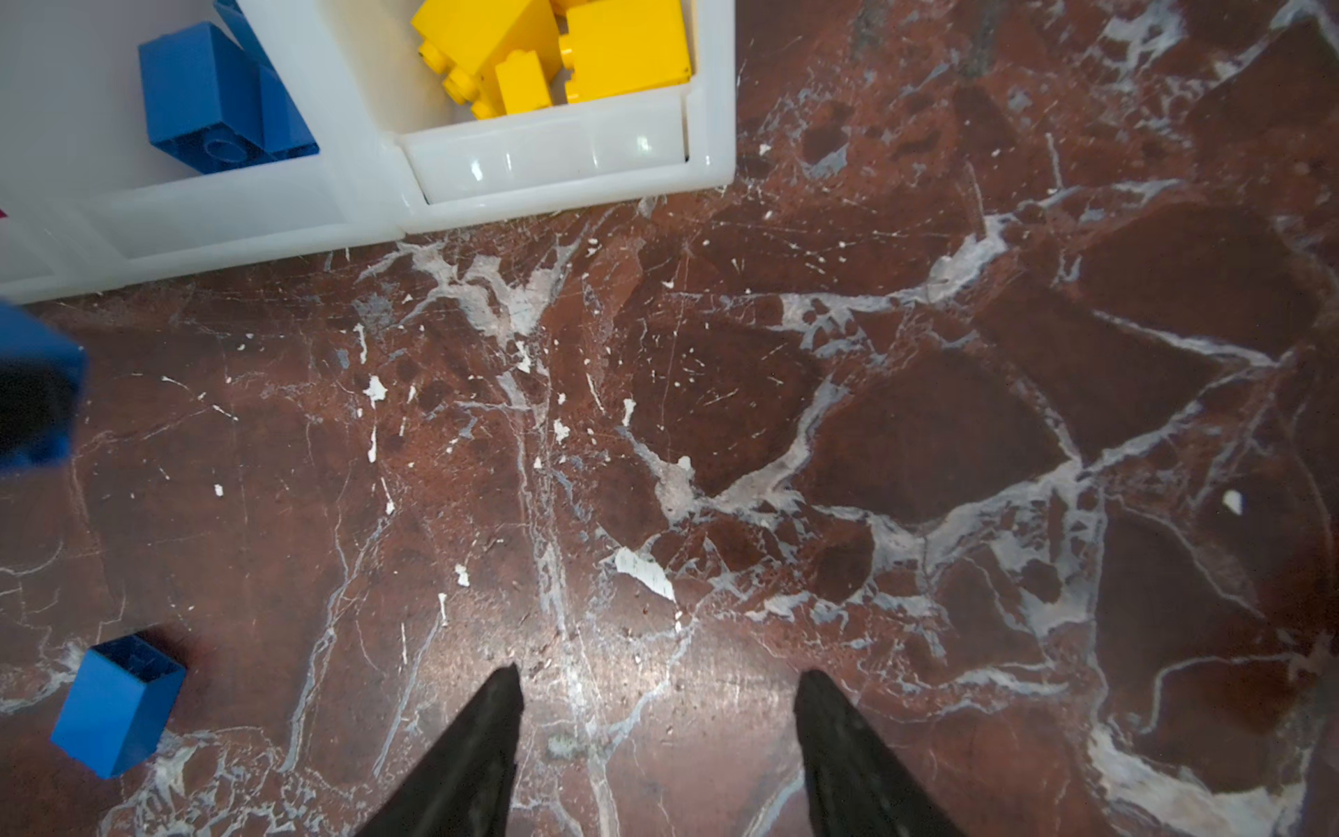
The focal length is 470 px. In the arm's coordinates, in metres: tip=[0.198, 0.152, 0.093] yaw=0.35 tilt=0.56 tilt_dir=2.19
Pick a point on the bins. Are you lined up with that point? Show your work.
Bins: at (565, 155)
Spot straight below the gripper: (685, 580)
Error right in the image ≈ -0.034 m
Error up in the image ≈ 0.135 m
Image right, in the arm's axes = (cos(yaw), sin(yaw)) = (cos(0.35), sin(0.35)) = (0.939, 0.343)
Image up, in the arm's axes = (-sin(yaw), cos(yaw)) = (-0.343, 0.939)
Move = error right × image right + error up × image up = -0.034 × (0.939, 0.343) + 0.135 × (-0.343, 0.939) = (-0.078, 0.115) m
Goal = tip + move = (0.198, 0.152) + (-0.078, 0.115) = (0.120, 0.267) m
Length of the move = √((-0.078)² + 0.115²) = 0.139 m
Lined up (within 0.02 m)? 0.139 ≥ 0.02, so no
